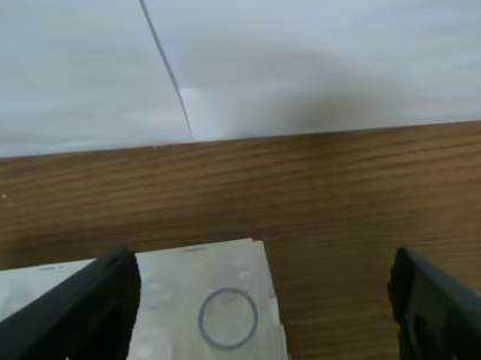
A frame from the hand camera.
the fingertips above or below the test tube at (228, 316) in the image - above
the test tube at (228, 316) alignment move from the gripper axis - left by 14 millimeters, then down by 51 millimeters
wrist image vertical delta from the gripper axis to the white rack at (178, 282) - down by 46 millimeters
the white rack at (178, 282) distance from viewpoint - 155 millimeters
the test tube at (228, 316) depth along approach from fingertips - 26 millimeters
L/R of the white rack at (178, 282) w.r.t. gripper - left
